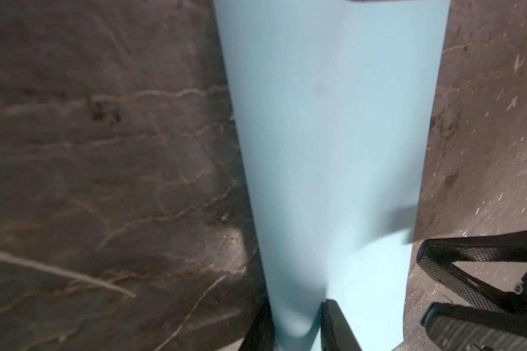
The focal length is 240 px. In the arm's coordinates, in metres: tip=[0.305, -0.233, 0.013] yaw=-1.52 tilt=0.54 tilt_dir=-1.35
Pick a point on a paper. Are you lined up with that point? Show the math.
Paper: pixel (337, 234)
Going straight down, the gripper lands at: (295, 320)
Gap right in the image: about 0.023 m
Gap up in the image: about 0.027 m
Image right, in the arm's axes = (cos(yaw), sin(yaw)) = (cos(-1.52), sin(-1.52)) = (0.051, -0.999)
Image up, in the arm's axes = (-sin(yaw), cos(yaw)) = (0.999, 0.051)
Move = gap right * image right + gap up * image up = 0.023 * (0.051, -0.999) + 0.027 * (0.999, 0.051) = (0.028, -0.022) m
Goal = tip + move = (0.305, -0.233) + (0.028, -0.022) = (0.333, -0.255) m
Distance to move = sqrt(0.028^2 + (-0.022)^2) = 0.036 m
Lined up (within 0.02 m)? 0.036 >= 0.02, so no
